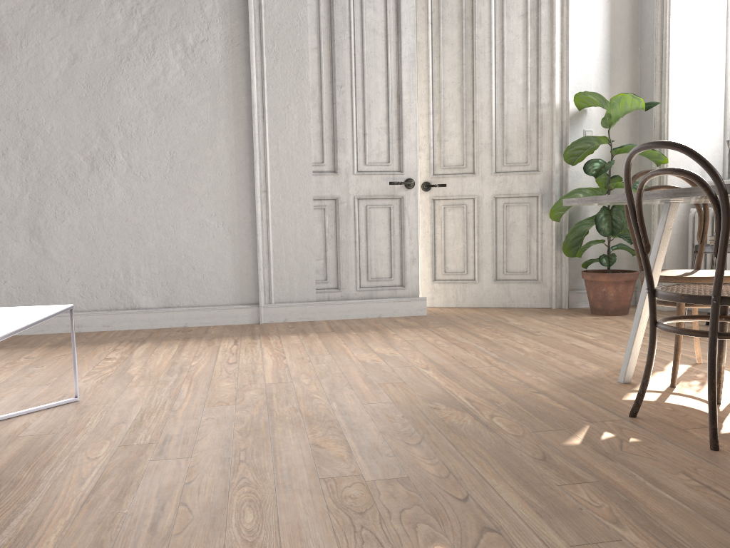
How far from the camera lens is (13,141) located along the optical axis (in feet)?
13.7

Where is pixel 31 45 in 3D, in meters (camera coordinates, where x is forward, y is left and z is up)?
(4.16, 2.19, 1.54)

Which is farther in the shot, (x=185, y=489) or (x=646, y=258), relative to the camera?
(x=646, y=258)

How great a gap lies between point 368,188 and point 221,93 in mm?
1221

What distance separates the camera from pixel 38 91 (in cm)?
419

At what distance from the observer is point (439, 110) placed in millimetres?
5060

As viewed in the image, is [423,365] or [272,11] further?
[272,11]

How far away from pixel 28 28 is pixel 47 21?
0.42 ft

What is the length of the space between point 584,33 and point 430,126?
135 cm

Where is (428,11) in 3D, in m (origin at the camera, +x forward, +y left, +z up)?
(4.99, -0.50, 2.11)

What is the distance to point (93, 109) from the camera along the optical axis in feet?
14.0

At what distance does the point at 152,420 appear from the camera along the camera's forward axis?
7.49 ft

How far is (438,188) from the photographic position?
16.7 feet

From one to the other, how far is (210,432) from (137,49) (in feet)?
10.3

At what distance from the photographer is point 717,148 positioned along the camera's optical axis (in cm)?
471

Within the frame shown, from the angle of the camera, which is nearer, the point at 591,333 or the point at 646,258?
the point at 646,258

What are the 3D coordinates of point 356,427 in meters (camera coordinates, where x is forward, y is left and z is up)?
(2.15, 0.03, -0.50)

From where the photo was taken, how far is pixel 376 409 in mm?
2350

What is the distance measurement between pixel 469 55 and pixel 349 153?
4.29ft

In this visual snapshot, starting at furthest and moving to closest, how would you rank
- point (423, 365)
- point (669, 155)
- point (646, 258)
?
point (669, 155), point (423, 365), point (646, 258)

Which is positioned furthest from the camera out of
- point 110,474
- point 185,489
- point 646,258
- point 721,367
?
point 721,367

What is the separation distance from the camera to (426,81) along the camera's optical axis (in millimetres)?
5042

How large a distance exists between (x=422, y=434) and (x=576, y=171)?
3.47 m
